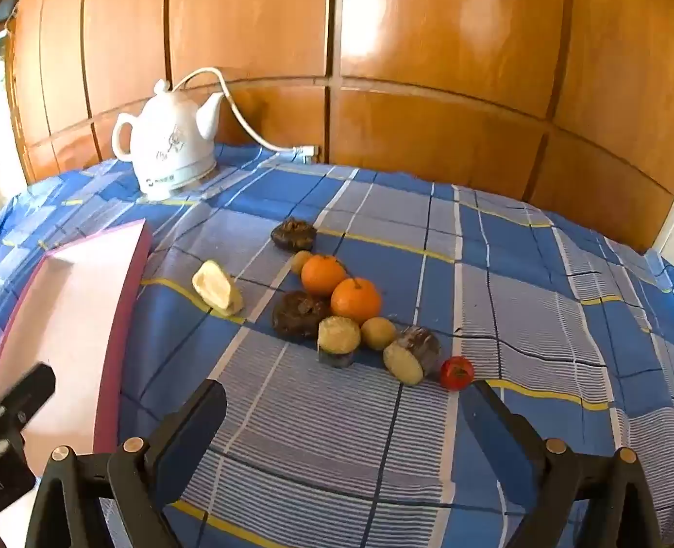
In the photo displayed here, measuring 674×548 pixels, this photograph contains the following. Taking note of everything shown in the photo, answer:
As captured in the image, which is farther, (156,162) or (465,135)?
(465,135)

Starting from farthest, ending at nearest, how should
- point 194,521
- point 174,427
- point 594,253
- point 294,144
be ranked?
point 294,144 > point 594,253 > point 194,521 > point 174,427

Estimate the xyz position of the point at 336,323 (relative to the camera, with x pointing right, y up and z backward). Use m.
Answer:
(0.000, -0.037, -0.217)

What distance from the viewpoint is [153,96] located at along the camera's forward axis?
0.528 metres

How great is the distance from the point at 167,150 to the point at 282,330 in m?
0.366

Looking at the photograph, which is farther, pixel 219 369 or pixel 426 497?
pixel 219 369

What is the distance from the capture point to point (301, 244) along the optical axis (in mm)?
308

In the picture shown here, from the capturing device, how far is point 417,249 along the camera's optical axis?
0.335m

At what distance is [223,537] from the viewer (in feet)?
0.370

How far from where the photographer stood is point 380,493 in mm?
135

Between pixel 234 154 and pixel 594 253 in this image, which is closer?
pixel 594 253

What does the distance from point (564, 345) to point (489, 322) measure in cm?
9.2

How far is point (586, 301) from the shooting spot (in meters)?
0.281

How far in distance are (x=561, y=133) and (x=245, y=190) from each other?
21.57 inches

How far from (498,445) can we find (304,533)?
12.4 cm

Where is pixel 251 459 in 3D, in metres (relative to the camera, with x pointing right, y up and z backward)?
(-0.054, -0.114, -0.154)

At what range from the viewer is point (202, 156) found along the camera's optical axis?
437mm

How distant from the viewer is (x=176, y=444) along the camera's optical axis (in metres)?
0.062

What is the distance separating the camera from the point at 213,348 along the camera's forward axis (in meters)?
0.220

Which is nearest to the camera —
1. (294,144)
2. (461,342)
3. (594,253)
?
(461,342)

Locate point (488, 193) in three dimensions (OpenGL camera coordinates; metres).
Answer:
(0.272, 0.150, -0.478)

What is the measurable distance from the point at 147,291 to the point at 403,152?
461mm

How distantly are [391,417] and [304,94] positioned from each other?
0.530m
